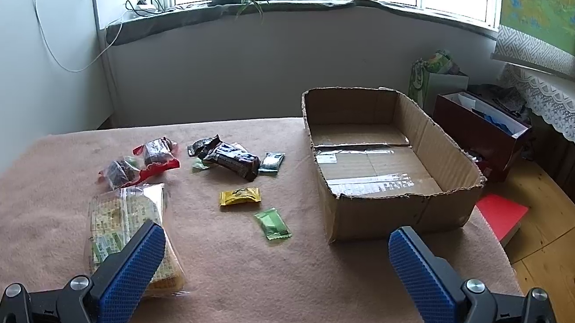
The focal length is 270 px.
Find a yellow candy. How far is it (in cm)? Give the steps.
Pixel: (250, 194)
Edge pixels: (220, 198), (259, 194)
Apparent size = √((259 - 220)² + (198 - 194)²) = 39 px
Actual size ≈ 4.7 cm
Depth = focal length · actual size / apparent size = 270 · 4.7 / 39 = 32.5 cm
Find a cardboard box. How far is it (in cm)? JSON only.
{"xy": [389, 170], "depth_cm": 33.6}
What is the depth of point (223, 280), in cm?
21.7
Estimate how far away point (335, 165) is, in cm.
35.3
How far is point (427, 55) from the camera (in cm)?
84.4
